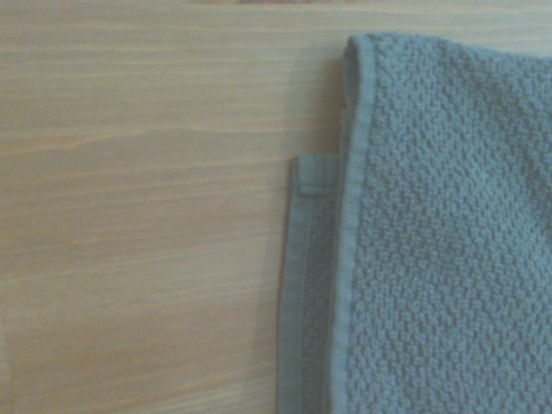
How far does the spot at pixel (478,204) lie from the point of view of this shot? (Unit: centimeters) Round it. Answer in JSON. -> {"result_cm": 20}
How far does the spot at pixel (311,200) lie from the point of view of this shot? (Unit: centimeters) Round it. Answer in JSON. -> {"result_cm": 20}
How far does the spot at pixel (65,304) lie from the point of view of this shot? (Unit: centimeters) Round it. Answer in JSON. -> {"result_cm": 17}
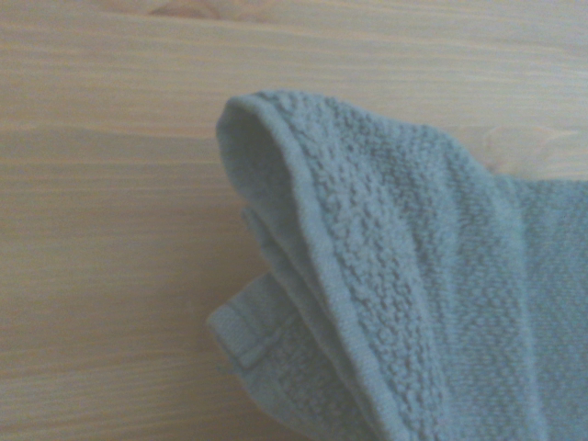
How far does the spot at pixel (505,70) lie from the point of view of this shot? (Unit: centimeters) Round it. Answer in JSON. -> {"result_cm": 29}
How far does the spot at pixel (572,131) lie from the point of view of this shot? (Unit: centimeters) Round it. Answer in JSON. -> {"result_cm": 30}
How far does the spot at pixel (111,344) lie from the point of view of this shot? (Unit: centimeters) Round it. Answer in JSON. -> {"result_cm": 22}
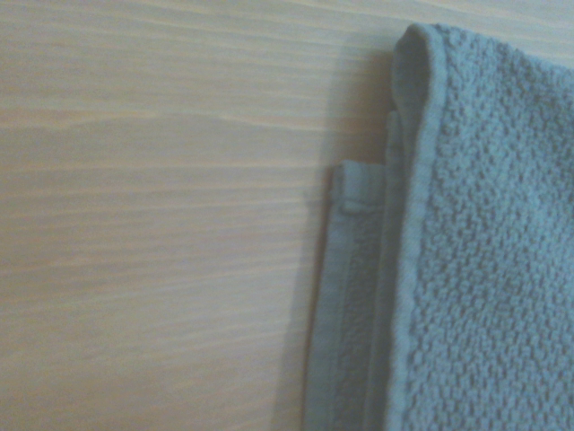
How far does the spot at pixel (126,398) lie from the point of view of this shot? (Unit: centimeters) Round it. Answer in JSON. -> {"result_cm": 14}
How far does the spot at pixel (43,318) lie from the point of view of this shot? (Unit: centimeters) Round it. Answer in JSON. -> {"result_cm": 13}
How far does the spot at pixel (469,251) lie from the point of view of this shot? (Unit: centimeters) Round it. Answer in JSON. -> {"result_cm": 16}
